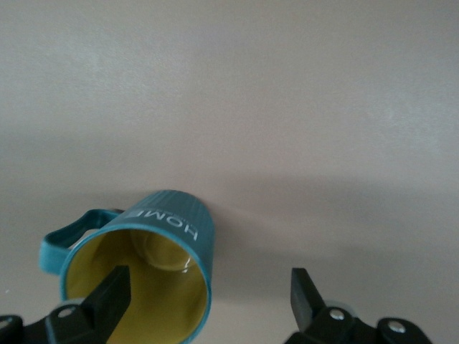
> If I stand where the camera is, which way do I move my hand to go from the handle at column 56, row 243 to the ribbed dark teal mug at column 161, row 225, right or left?
Right.
> If a detector's box slid from the handle at column 56, row 243 onto the ribbed dark teal mug at column 161, row 225 by mistake, did it slide right or left?
Right.
